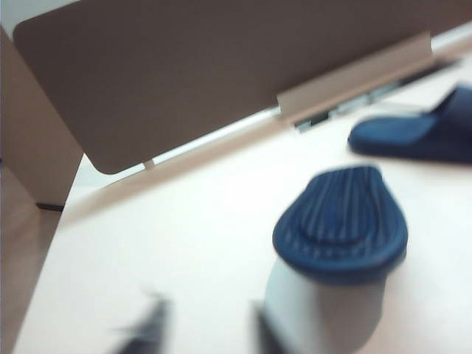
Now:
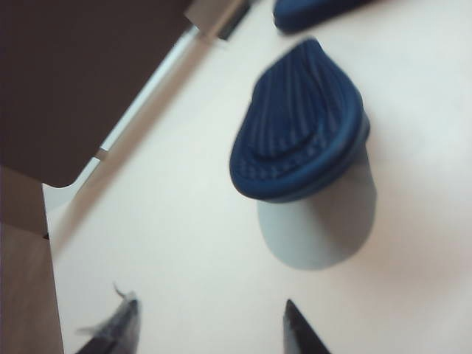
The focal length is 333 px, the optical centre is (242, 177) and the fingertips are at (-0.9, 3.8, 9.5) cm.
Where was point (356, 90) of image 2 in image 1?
[407, 224]
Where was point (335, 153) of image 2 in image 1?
[373, 264]
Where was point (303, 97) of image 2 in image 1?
[359, 208]
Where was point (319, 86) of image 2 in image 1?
[376, 206]
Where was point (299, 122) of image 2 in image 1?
[350, 224]
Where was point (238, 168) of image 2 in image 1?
[284, 234]
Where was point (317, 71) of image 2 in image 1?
[377, 195]
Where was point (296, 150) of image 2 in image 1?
[341, 244]
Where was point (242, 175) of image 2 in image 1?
[285, 241]
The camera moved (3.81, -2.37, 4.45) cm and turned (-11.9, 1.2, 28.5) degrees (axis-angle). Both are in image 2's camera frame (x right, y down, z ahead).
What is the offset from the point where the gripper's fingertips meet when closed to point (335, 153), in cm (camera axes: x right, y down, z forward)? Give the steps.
In image 1: (373, 264)
Lens distortion: small
Without the rotation = (373, 264) rotated by (11.9, -1.2, -28.5) degrees = (372, 126)
Shift in x = 372 - 335 = 37 px
Pixels from centre = 372 - 242 = 130 px
Depth = (focal length · move right - pixels from centre · move ahead) / shift = (333 · 3.81 - 130 · 4.45) / 37 = (1268.73 - 578.5) / 37 = 690.23 / 37 = 18.7 cm
Right of the camera = (x - centre x) · depth / focal length = (335 - 242) · 18.7 / 333 = 5.2 cm
Down from the camera = (y - centre y) · depth / focal length = (153 - 177) · 18.7 / 333 = -1.3 cm
From the fingertips = (right, down, depth) - fingertips = (5.2, -1.3, 18.7) - (-0.9, 3.8, 9.5) = (6.1, -5.1, 9.2) cm
Between the fingers? no
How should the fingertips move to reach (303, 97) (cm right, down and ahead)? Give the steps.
In image 1: (359, 208)
Lens distortion: small
Without the rotation = (359, 208) rotated by (11.9, -1.2, -28.5) degrees = (337, 83)
Shift in x = 337 - 303 = 34 px
Pixels from centre = 337 - 242 = 95 px
Depth = (focal length · move right - pixels from centre · move ahead) / shift = (333 · 3.81 - 95 · 4.45) / 34 = (1268.73 - 422.75) / 34 = 845.98 / 34 = 24.9 cm
Right of the camera = (x - centre x) · depth / focal length = (303 - 242) · 24.9 / 333 = 4.6 cm
Down from the camera = (y - centre y) · depth / focal length = (97 - 177) · 24.9 / 333 = -6.0 cm
From the fingertips = (right, down, depth) - fingertips = (4.6, -6.0, 24.9) - (-0.9, 3.8, 9.5) = (5.5, -9.8, 15.4) cm
Between the fingers? no
